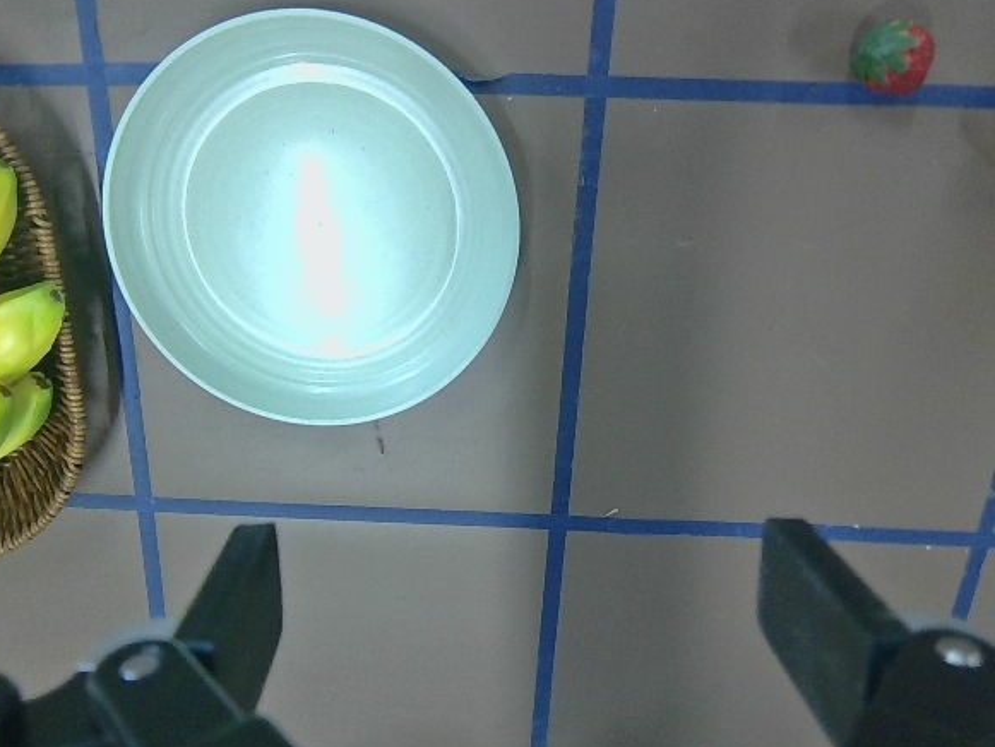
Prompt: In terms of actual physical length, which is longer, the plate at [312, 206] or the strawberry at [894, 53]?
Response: the plate

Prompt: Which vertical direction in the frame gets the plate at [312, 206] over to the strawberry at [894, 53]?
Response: up

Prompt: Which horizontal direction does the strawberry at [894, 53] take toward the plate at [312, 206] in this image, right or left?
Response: left

